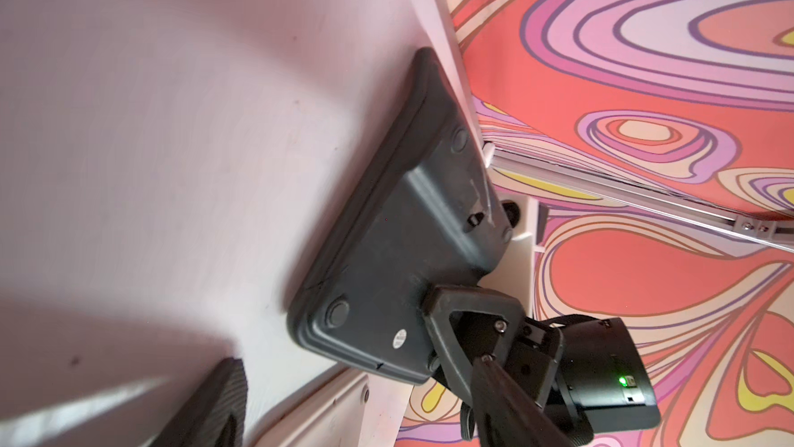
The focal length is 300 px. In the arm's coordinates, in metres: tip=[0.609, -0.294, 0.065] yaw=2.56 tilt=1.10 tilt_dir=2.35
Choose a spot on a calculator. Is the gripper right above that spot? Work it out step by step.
Calculator: at (399, 260)
Going straight down, the gripper lands at: (271, 318)
Error right in the picture ≈ 0.054 m
Error up in the picture ≈ -0.009 m, ignoring height (the point only appears above the landing spot because of the viewpoint)
Picture right, in the arm's axes = (cos(yaw), sin(yaw)) = (cos(2.56), sin(2.56)) = (-0.836, 0.549)
Picture up, in the arm's axes = (-sin(yaw), cos(yaw)) = (-0.549, -0.836)
Move = error right × picture right + error up × picture up = 0.054 × (-0.836, 0.549) + (-0.009) × (-0.549, -0.836) = (-0.040, 0.037) m
Goal = tip + move = (0.609, -0.294) + (-0.040, 0.037) = (0.569, -0.257) m
Length of the move = √((-0.040)² + 0.037²) = 0.054 m
Lined up (within 0.02 m)? 0.054 ≥ 0.02, so no
